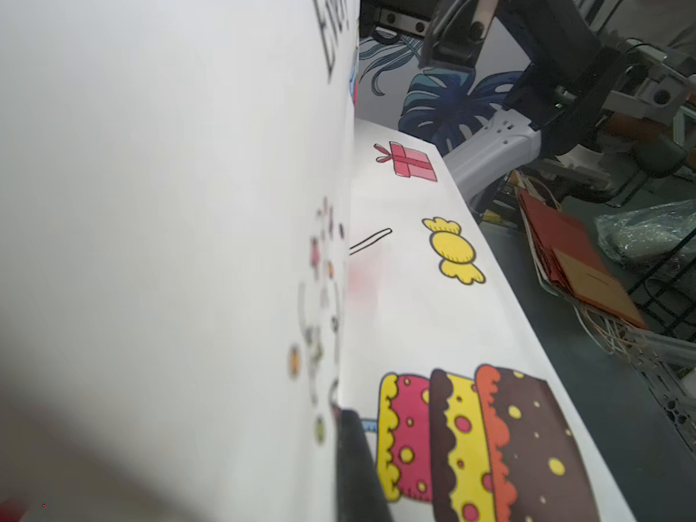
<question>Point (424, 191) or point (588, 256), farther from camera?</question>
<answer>Point (588, 256) is deeper.</answer>
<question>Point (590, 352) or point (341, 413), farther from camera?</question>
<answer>Point (590, 352) is deeper.</answer>
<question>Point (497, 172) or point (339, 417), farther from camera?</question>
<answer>Point (497, 172) is deeper.</answer>
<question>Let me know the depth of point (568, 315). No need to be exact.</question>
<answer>Somewhere near 0.72 metres.</answer>
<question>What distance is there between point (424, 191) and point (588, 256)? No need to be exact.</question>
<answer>0.76 metres or so.</answer>
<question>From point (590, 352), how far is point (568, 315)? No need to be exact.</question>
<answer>approx 0.07 metres</answer>
